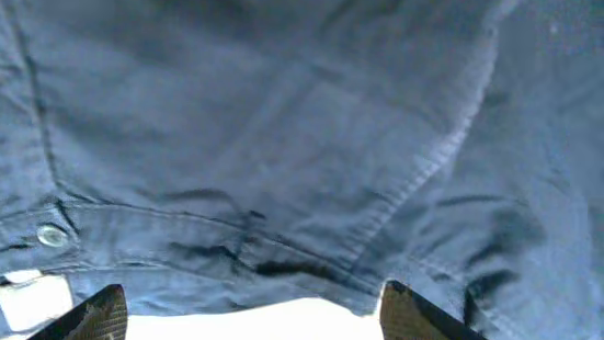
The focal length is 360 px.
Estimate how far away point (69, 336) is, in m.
0.067
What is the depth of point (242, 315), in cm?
24.5
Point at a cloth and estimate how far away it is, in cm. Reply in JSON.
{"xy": [226, 148], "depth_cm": 20.8}
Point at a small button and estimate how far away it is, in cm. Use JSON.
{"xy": [53, 237], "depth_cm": 21.0}
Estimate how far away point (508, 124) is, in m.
0.222
